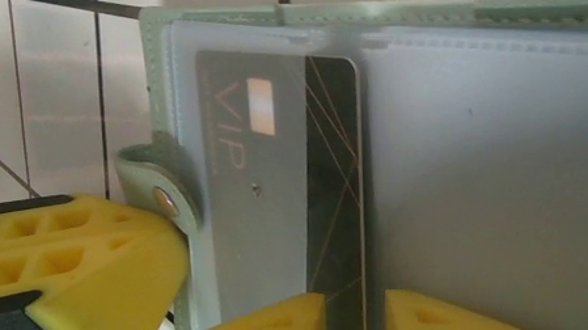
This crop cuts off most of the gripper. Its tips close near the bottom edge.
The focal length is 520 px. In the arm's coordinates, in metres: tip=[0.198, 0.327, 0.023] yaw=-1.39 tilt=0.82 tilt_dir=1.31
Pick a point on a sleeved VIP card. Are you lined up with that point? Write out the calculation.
Sleeved VIP card: pixel (280, 114)
Spot straight below the gripper: (375, 308)
Gap right in the picture ≈ -0.023 m
Gap up in the picture ≈ 0.035 m
Picture right, in the arm's axes = (cos(yaw), sin(yaw)) = (cos(-1.39), sin(-1.39)) = (0.180, -0.984)
Picture up, in the arm's axes = (-sin(yaw), cos(yaw)) = (0.984, 0.180)
Move = gap right × picture right + gap up × picture up = -0.023 × (0.180, -0.984) + 0.035 × (0.984, 0.180) = (0.030, 0.029) m
Target = tip + move = (0.198, 0.327) + (0.030, 0.029) = (0.228, 0.356) m
Length of the move = √(0.030² + 0.029²) = 0.042 m
Lined up (within 0.02 m)? 0.042 ≥ 0.02, so no
